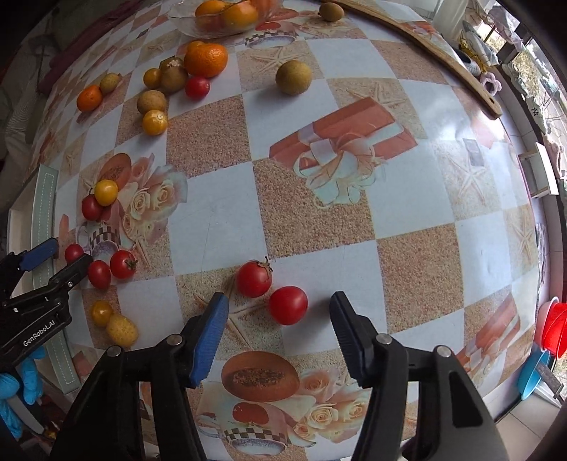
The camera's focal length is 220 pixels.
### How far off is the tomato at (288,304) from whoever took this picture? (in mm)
111 mm

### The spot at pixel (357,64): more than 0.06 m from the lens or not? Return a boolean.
true

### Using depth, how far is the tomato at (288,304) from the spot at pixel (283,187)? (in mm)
69 mm

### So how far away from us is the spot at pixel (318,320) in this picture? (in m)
0.124 m

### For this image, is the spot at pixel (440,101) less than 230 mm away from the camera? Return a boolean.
true

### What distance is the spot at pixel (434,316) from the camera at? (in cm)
11.4 cm

